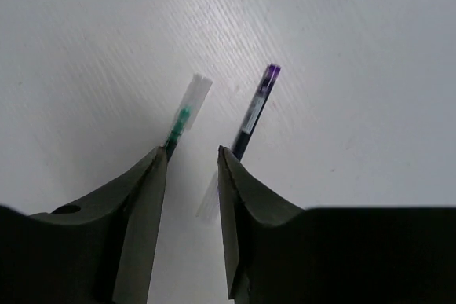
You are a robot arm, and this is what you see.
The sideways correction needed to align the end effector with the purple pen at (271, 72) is 0.059 meters to the right.
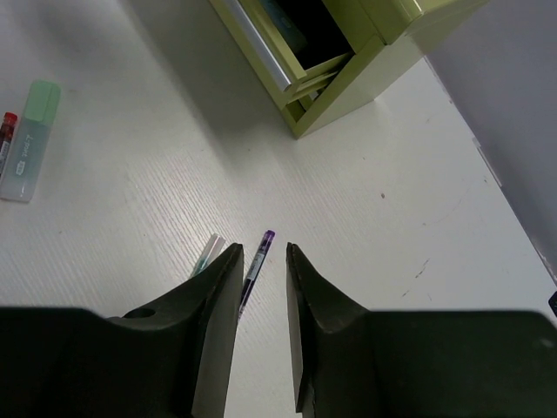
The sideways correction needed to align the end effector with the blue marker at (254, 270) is 0.020 meters to the left.
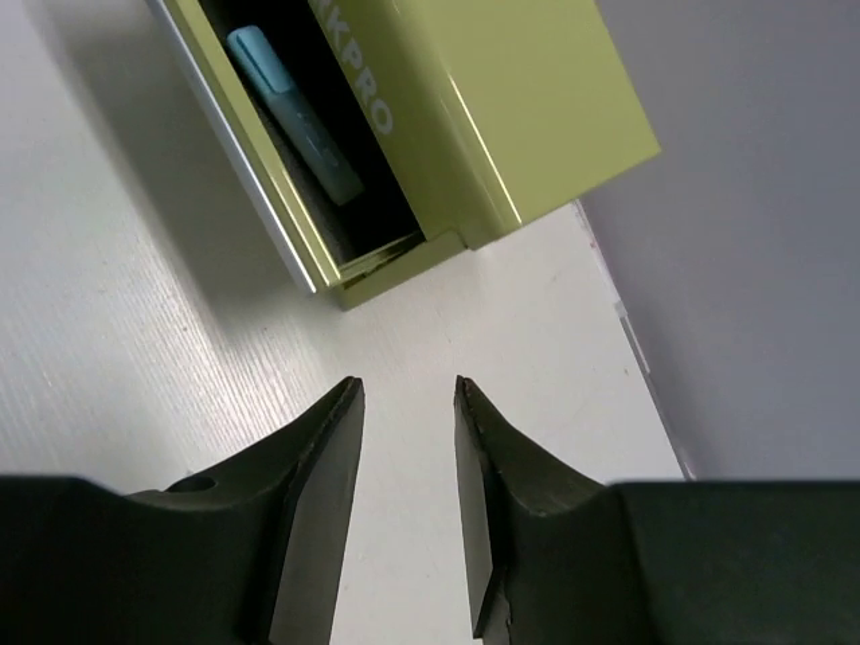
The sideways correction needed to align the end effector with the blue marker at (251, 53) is 0.100 meters to the left.
